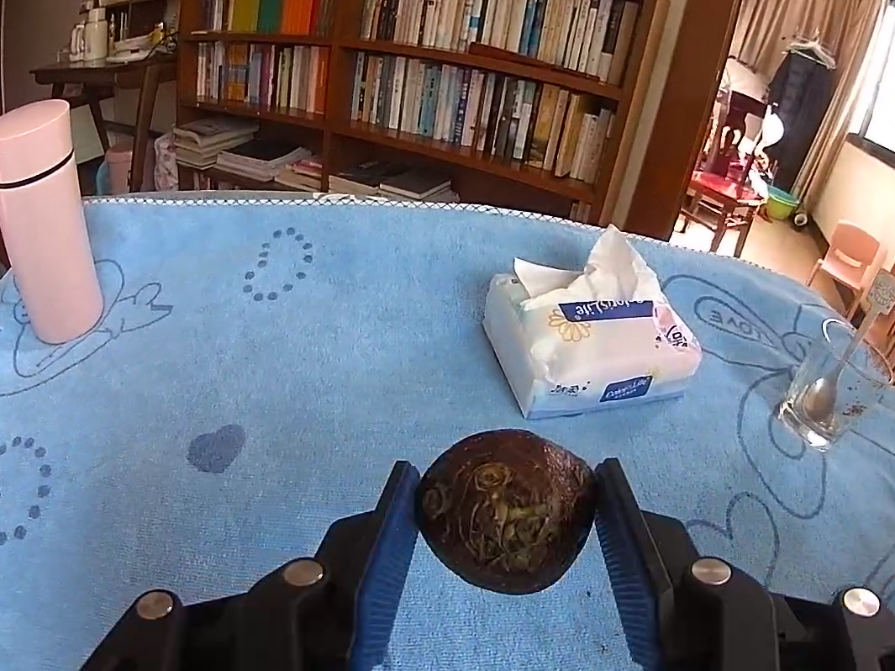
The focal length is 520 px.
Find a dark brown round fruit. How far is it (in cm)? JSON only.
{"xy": [506, 510], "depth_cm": 10.3}
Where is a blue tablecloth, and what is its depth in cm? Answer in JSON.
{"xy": [260, 376], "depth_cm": 28.4}
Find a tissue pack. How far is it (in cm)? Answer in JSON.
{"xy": [588, 334], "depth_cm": 30.3}
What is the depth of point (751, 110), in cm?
253.9
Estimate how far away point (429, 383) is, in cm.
31.1
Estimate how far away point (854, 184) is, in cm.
323.7
